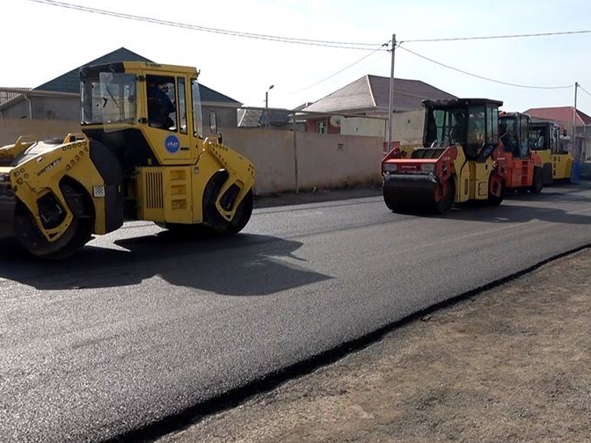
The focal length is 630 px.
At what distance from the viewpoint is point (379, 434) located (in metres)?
3.45

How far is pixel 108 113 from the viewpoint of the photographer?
31.8 feet

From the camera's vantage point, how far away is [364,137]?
82.3 ft

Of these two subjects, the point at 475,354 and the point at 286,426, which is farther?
the point at 475,354

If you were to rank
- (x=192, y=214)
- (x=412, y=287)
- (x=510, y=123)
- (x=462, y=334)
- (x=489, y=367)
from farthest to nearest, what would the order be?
(x=510, y=123), (x=192, y=214), (x=412, y=287), (x=462, y=334), (x=489, y=367)

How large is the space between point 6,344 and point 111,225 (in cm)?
397

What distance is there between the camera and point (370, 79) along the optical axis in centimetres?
4287

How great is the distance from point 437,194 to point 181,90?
6.61 meters

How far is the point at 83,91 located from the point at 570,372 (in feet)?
27.2

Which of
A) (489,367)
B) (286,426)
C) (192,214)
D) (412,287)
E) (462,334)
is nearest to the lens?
(286,426)

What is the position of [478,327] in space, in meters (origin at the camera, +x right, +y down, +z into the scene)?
(1.63, 0.94, 5.48)

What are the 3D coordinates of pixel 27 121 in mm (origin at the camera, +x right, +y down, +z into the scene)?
(-5828, -2180, 14188)

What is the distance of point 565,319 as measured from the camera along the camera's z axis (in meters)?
5.72

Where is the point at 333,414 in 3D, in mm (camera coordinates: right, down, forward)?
(229, 1148, 3724)

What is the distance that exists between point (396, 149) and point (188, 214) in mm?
6938

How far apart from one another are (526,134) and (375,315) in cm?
1688

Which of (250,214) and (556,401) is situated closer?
(556,401)

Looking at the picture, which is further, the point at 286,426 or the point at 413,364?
the point at 413,364

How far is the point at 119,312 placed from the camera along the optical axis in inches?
232

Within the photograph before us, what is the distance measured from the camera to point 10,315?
5.79 m

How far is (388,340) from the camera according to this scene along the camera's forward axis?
5151 mm

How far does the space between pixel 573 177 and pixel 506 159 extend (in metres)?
13.7

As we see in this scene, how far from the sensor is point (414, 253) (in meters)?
9.02
